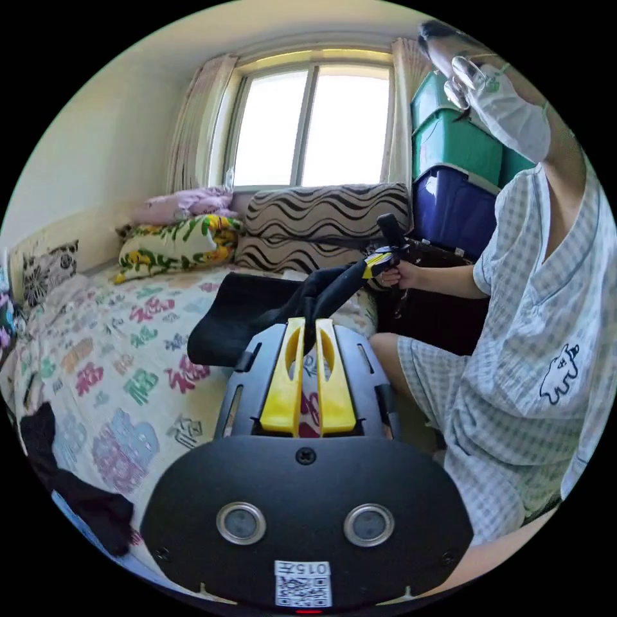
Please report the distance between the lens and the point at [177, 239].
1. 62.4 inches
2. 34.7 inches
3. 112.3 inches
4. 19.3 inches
2
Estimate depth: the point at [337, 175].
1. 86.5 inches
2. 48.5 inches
2
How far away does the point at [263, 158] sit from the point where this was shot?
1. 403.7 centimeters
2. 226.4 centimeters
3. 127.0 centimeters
3
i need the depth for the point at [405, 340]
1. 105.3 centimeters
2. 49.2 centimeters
2
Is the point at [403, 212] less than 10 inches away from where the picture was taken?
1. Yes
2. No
2
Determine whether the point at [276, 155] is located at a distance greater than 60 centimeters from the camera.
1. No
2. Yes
2
